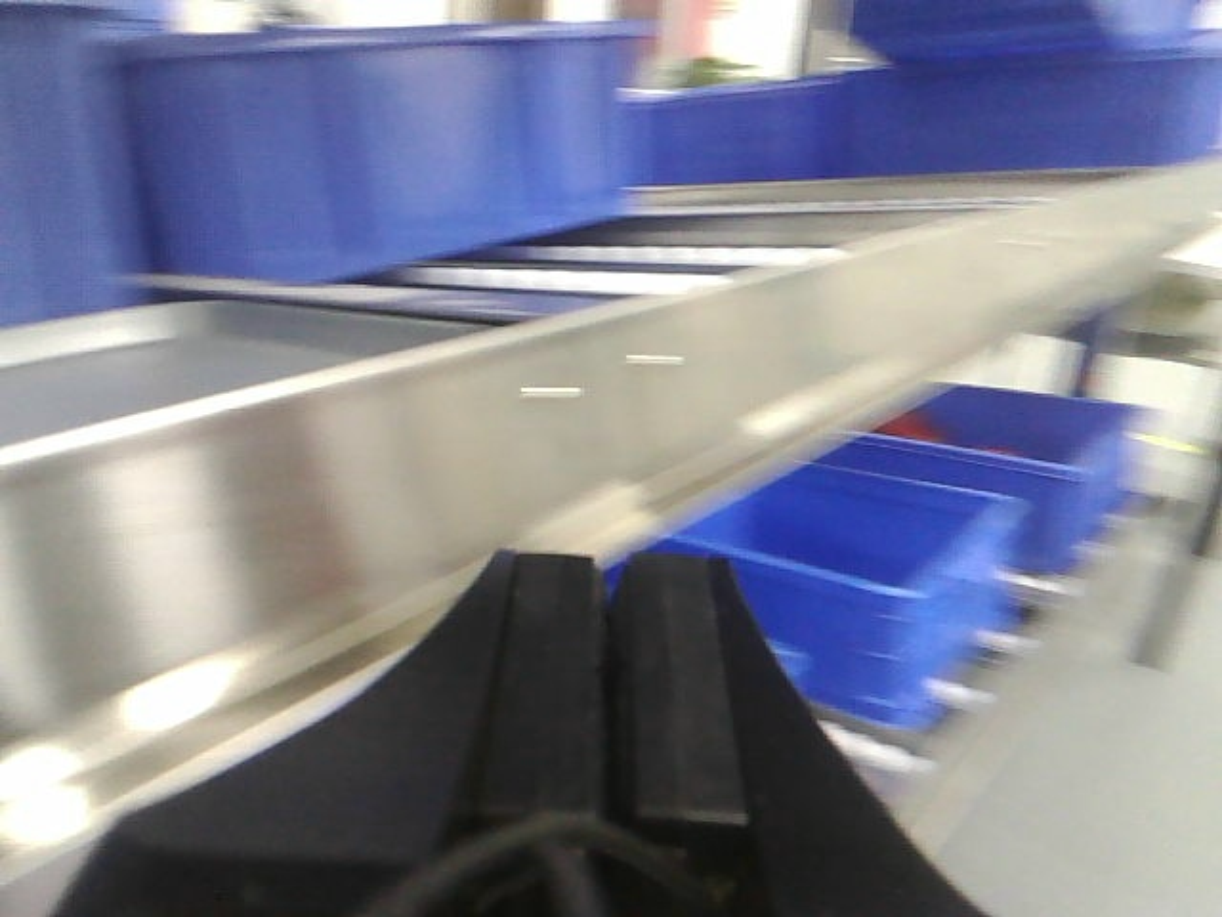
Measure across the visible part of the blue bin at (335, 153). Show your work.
Physical size ≈ 40.2 cm
Edges: (140, 158), (623, 148)
Apparent size = √((623 - 140)² + (158 - 148)²) = 483 px
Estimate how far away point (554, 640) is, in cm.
9.6
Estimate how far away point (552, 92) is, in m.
0.778
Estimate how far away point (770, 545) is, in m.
1.361
